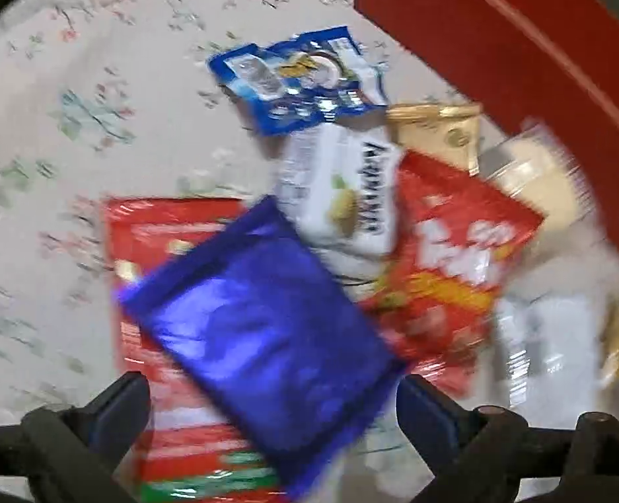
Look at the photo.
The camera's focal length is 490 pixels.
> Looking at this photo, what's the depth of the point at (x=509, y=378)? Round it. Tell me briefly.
Measured from the camera, the point at (x=509, y=378) is 0.22 m away.
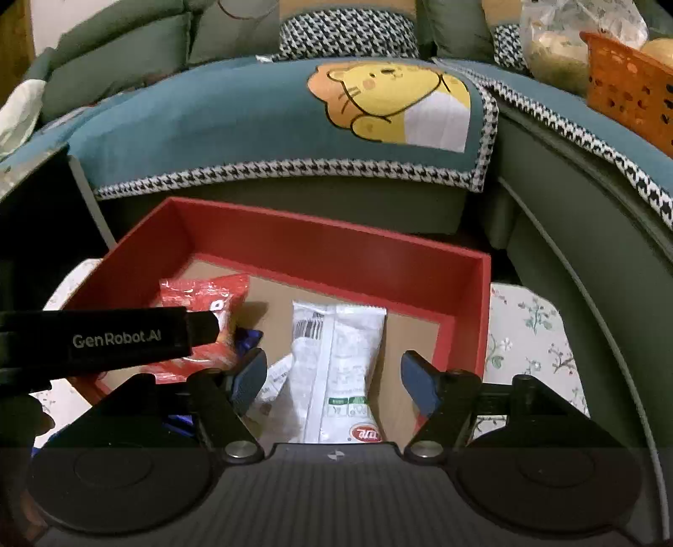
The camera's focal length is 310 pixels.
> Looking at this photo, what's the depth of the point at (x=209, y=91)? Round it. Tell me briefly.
Measured from the camera, the point at (x=209, y=91) is 0.38 m away.
